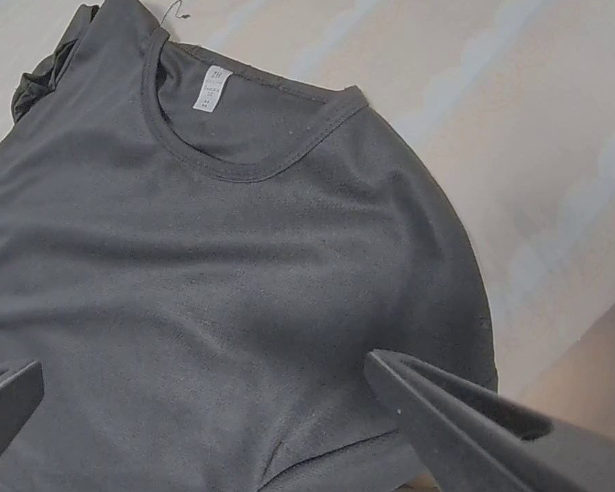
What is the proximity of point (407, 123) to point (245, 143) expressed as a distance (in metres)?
0.085

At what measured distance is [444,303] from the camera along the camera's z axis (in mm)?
141

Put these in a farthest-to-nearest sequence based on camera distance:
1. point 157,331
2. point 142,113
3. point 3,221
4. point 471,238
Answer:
point 3,221, point 142,113, point 157,331, point 471,238

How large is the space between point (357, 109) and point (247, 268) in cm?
9.2

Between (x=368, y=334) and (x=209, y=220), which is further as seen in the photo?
(x=209, y=220)

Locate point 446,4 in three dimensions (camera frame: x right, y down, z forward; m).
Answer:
(0.082, -0.122, 0.167)

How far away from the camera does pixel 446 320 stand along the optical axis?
0.140m

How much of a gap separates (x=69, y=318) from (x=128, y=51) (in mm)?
214

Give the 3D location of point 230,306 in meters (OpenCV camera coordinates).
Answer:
(-0.036, 0.029, 0.168)

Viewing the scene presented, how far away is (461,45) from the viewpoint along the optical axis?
0.160m

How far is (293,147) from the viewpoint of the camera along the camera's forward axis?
175 mm

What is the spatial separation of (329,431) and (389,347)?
41 mm

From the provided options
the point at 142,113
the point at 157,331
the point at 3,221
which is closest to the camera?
the point at 157,331

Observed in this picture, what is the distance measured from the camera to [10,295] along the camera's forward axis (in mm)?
222

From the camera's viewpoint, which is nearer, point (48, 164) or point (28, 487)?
point (28, 487)

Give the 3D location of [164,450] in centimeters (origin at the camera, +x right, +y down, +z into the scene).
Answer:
(-6.4, 10.5, 16.0)

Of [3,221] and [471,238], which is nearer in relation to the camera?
[471,238]

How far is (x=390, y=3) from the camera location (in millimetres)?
179

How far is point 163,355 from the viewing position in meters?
0.172

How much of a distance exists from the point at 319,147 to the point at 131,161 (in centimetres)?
12.7

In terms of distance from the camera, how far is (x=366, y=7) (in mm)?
184

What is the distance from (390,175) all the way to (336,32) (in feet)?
0.317

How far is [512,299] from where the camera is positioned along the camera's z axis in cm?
14.0
